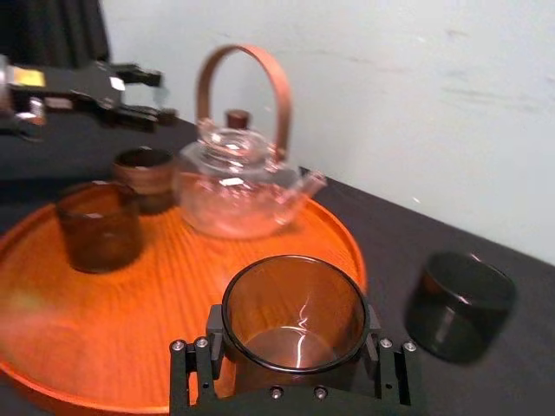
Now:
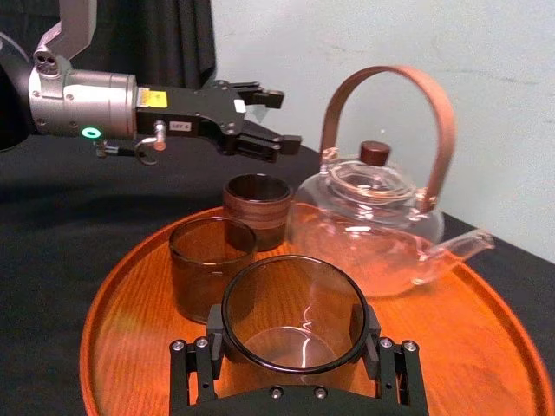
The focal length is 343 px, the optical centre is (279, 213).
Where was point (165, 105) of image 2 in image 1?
[40, 83]
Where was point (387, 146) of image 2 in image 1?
[246, 113]
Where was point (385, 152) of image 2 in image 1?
[245, 117]
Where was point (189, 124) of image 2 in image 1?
[67, 101]
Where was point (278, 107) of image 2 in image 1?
[157, 85]
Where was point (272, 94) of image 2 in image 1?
[151, 74]
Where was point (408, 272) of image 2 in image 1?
[273, 215]
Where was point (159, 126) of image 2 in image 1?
[34, 102]
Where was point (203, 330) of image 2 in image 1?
[96, 278]
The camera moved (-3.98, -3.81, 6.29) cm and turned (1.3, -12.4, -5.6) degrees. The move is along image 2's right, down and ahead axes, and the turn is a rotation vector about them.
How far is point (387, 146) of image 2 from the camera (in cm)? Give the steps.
In image 1: (246, 113)
Lens distortion: small
Corrected for the turn = (246, 113) rotated by (-1.3, 12.4, 5.6) degrees = (330, 122)
Disparity in x = 330 - 387 = -57 px
Pixels from centre = 330 - 279 = 51 px
Depth = (focal length * move right - pixels from centre * move ahead) / disparity = (343 * (-3.98) - 51 * 6.29) / (-57) = (-1365.14 - 320.79) / (-57) = -1685.93 / (-57) = 29.6 cm
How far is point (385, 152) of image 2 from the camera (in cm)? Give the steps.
In image 1: (245, 117)
Lens distortion: small
Corrected for the turn = (245, 117) rotated by (-1.3, 12.4, 5.6) degrees = (329, 126)
Disparity in x = 329 - 385 = -56 px
Pixels from centre = 329 - 279 = 50 px
Depth = (focal length * move right - pixels from centre * move ahead) / disparity = (343 * (-3.98) - 50 * 6.29) / (-56) = (-1365.14 - 314.5) / (-56) = -1679.64 / (-56) = 30.0 cm
